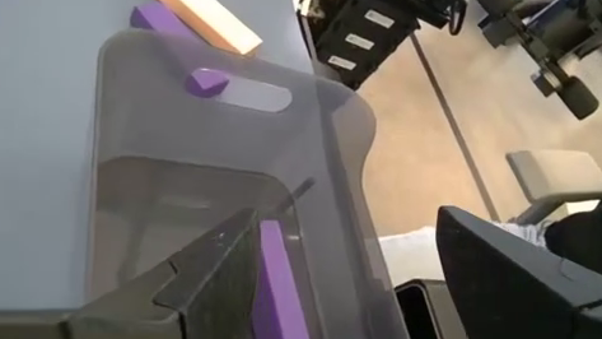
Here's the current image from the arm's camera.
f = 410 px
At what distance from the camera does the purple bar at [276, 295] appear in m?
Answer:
0.195
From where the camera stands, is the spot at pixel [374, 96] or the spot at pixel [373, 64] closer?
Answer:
spot at pixel [373, 64]
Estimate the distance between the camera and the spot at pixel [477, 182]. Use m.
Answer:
2.033
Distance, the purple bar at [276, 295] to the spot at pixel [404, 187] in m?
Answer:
1.560
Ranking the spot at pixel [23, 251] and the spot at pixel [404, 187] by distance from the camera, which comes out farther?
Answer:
spot at pixel [404, 187]
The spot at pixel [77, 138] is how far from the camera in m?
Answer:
0.213
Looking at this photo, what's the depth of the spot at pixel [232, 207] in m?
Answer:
0.241
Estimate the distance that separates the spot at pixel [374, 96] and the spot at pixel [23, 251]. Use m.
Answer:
1.877
